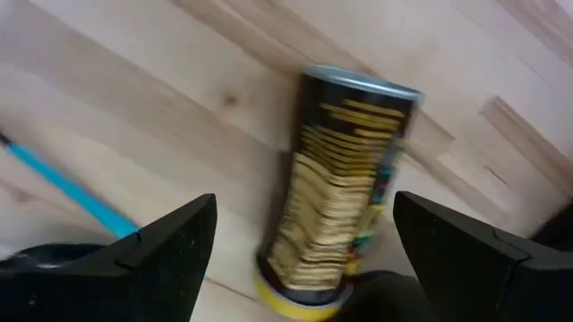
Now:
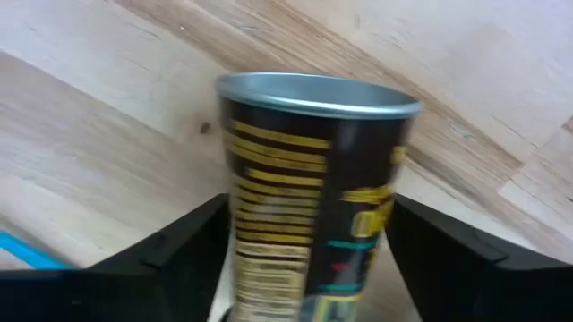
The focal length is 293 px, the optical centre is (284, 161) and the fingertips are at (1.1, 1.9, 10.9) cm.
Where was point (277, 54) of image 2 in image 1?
[285, 48]
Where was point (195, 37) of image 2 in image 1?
[228, 32]
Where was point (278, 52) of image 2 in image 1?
[286, 47]
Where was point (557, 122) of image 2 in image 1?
[475, 110]
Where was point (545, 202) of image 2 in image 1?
[468, 168]
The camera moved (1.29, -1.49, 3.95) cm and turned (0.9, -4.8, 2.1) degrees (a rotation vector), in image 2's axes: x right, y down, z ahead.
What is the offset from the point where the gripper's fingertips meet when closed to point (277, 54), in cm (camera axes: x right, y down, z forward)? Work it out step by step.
Match in image 1: (285, 48)
Lens distortion: small
Corrected for the turn = (285, 48) rotated by (-0.9, 4.8, -2.1) degrees = (305, 52)
Disparity in x = 305 - 277 = 28 px
Pixels from centre = 305 - 284 = 21 px
Depth = (focal length × move right - pixels from centre × move ahead) / disparity = (293 × 1.29 - 21 × 3.95) / 28 = (377.97 - 82.95) / 28 = 295.02 / 28 = 10.5 cm
Right of the camera = (x - centre x) × depth / focal length = (277 - 284) × 10.5 / 293 = -0.3 cm
Down from the camera = (y - centre y) × depth / focal length = (54 - 161) × 10.5 / 293 = -3.8 cm
Offset = (right, down, depth) - fingertips = (-0.3, -3.8, 10.5) - (1.1, 1.9, 10.9) = (-1.4, -5.7, -0.4) cm
Would the fingertips close on that exact spot? no
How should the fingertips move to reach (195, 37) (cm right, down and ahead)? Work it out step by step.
Match in image 1: (228, 32)
Lens distortion: small
Corrected for the turn = (228, 32) rotated by (-0.9, 4.8, -2.1) degrees = (249, 41)
Disparity in x = 249 - 195 = 54 px
Pixels from centre = 249 - 284 = -35 px
Depth = (focal length × move right - pixels from centre × move ahead) / disparity = (293 × 1.29 - (-35) × 3.95) / 54 = (377.97 - (-138.25)) / 54 = 516.22 / 54 = 9.6 cm
Right of the camera = (x - centre x) × depth / focal length = (195 - 284) × 9.6 / 293 = -2.9 cm
Down from the camera = (y - centre y) × depth / focal length = (37 - 161) × 9.6 / 293 = -4.1 cm
Offset = (right, down, depth) - fingertips = (-2.9, -4.1, 9.6) - (1.1, 1.9, 10.9) = (-4.0, -6.0, -1.3) cm
Would the fingertips close on that exact spot? no
